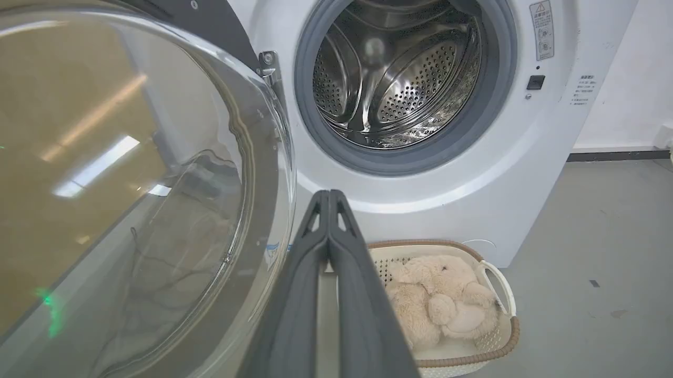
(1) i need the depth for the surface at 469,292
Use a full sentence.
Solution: Seen from the camera, the surface at 469,292 lies at a depth of 18.4 inches.
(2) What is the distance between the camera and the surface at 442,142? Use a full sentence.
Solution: The surface at 442,142 is at a depth of 18.5 inches.
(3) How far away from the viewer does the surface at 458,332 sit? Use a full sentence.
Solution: Measured from the camera, the surface at 458,332 is 18.1 inches away.
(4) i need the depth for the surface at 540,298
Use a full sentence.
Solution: The z-distance from the camera to the surface at 540,298 is 23.3 inches.
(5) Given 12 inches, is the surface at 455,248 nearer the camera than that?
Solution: No
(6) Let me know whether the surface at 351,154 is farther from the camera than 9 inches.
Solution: Yes
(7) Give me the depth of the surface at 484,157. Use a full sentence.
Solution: The range from the camera to the surface at 484,157 is 18.4 inches.
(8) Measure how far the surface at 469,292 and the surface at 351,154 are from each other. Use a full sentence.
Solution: Between the surface at 469,292 and the surface at 351,154, the distance is 13.2 inches.
